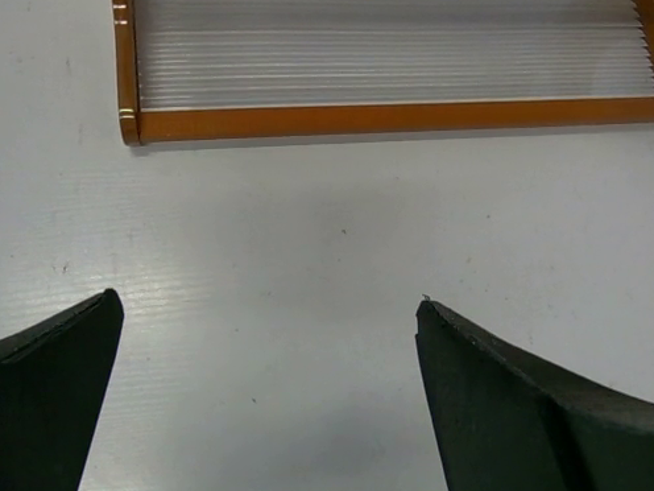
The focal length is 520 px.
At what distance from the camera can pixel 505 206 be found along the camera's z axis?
439mm

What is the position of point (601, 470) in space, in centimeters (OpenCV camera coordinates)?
(3.3, 2.7, 6.3)

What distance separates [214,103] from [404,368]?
0.824 ft

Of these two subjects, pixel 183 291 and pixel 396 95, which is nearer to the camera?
pixel 183 291

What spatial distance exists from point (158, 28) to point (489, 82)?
0.284 meters

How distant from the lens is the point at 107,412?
339mm

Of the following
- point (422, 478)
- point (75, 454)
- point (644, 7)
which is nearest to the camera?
point (75, 454)

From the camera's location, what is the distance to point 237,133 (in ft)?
1.253

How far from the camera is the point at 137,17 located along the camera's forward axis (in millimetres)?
402

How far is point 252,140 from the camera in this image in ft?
1.320

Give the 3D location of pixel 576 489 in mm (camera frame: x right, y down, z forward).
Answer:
(32, 32, 69)

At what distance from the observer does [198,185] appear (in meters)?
0.386

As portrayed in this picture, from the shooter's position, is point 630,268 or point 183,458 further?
point 630,268

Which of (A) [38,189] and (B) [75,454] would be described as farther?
(A) [38,189]

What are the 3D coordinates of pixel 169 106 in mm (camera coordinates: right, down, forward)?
(-122, -108, 392)

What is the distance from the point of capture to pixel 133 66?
0.359m

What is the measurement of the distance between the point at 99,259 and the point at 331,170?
18.8 centimetres

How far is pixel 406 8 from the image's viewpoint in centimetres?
45.8

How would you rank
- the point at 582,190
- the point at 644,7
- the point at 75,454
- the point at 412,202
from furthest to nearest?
the point at 644,7
the point at 582,190
the point at 412,202
the point at 75,454

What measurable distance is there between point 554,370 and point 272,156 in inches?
13.11

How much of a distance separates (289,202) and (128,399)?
183mm

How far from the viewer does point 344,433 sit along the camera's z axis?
0.372m

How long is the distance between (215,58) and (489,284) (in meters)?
0.284
